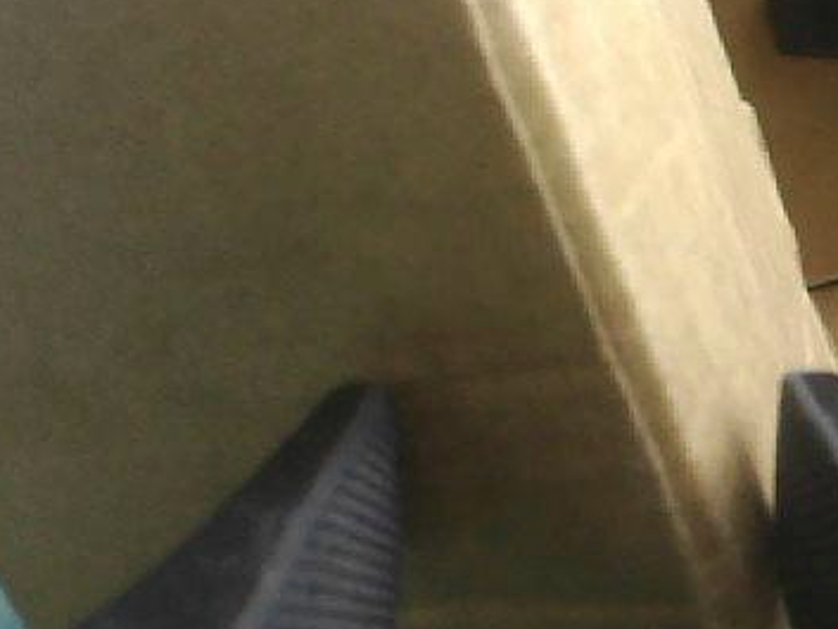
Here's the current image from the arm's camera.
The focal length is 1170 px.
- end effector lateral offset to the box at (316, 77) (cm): left: 2.5
